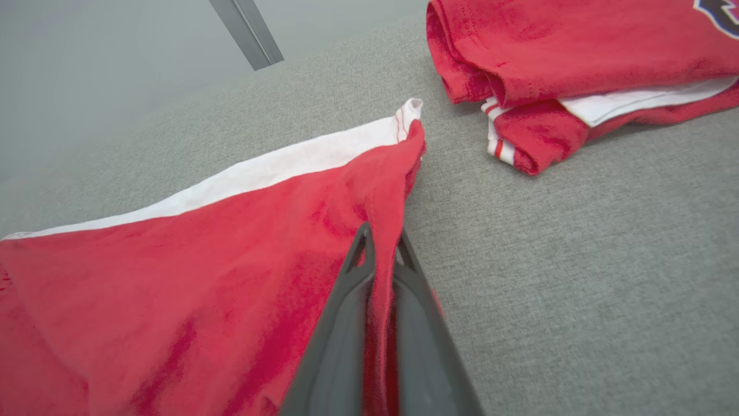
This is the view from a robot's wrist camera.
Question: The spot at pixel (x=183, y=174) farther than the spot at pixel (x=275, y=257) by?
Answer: 111 mm farther.

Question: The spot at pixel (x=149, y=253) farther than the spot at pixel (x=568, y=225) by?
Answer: 34 mm farther.

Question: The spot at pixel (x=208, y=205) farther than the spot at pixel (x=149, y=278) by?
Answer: 25 mm farther.

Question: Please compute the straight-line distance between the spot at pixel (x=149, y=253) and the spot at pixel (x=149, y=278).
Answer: Around 25 mm, point to point.

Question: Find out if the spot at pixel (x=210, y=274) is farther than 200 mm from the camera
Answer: No

